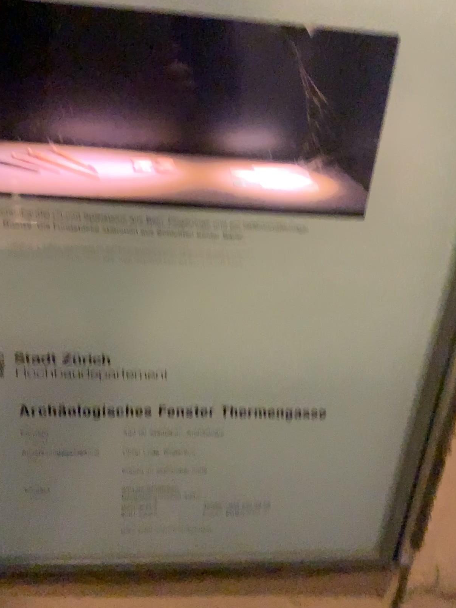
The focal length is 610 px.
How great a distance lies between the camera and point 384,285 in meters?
0.58

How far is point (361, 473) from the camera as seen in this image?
683 millimetres

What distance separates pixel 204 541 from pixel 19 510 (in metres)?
0.21

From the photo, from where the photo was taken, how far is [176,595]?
0.76m

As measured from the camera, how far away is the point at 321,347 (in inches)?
23.9

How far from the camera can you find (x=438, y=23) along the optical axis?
1.59ft

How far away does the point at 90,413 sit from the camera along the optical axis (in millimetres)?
620

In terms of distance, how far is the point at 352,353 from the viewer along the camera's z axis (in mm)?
614

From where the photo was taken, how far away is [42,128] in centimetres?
71

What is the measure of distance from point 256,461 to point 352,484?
0.39ft

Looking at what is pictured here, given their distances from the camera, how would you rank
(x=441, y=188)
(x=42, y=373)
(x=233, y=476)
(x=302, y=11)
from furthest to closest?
(x=233, y=476) → (x=42, y=373) → (x=441, y=188) → (x=302, y=11)

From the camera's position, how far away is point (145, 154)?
0.72 meters

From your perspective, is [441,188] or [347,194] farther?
[347,194]

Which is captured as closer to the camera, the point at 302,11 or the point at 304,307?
the point at 302,11

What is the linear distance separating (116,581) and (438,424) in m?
0.42

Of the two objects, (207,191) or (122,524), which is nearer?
(207,191)

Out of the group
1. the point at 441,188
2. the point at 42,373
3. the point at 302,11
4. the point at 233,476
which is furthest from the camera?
the point at 233,476

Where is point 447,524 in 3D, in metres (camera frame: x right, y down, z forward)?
(0.27, 0.27, 0.74)

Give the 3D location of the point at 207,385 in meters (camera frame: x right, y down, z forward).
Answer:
(-0.02, 0.08, 0.61)

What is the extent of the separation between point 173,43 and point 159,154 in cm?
13

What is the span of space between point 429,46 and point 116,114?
0.37 metres

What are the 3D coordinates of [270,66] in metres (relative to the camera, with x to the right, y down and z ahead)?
(0.05, -0.28, 0.70)

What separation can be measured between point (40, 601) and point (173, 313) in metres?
0.42
